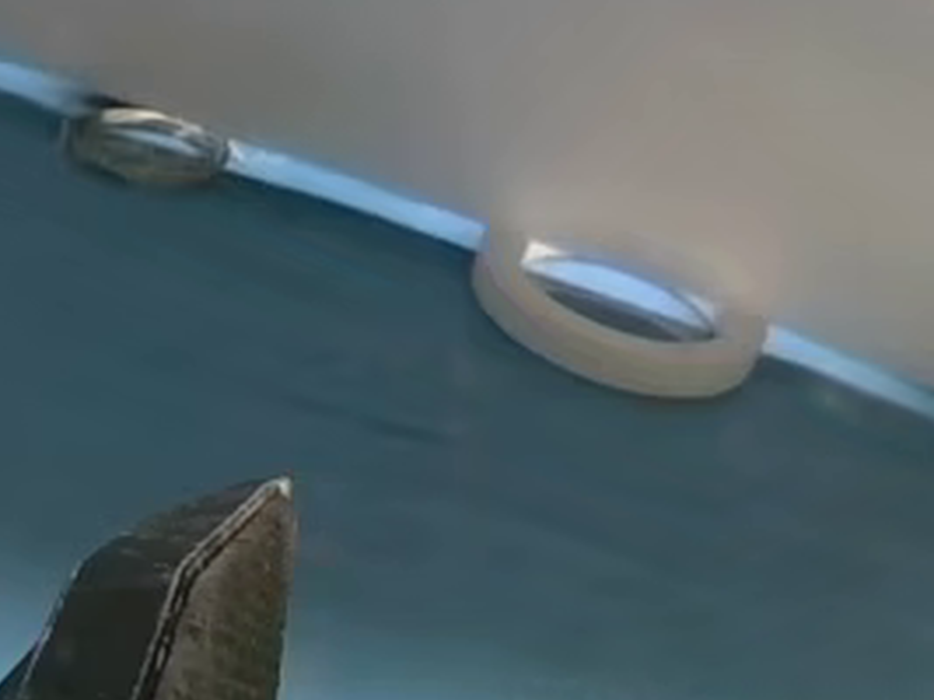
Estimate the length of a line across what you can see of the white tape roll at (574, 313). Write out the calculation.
Actual span ≈ 9.2 cm
Opposite edges: (472, 277), (746, 374)
Span in pixels = √((746 - 472)² + (374 - 277)²) = 291 px
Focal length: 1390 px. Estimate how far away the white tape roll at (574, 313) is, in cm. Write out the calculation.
Distance = focal length × actual span / span in pixels = 1390 × 9.2 / 291 = 43.9 cm
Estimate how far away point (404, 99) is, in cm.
44.8
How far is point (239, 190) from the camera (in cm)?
46.5
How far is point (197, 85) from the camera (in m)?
0.46
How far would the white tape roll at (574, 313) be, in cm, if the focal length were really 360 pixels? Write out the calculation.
Distance = focal length × actual span / span in pixels = 360 × 9.2 / 291 = 11.4 cm
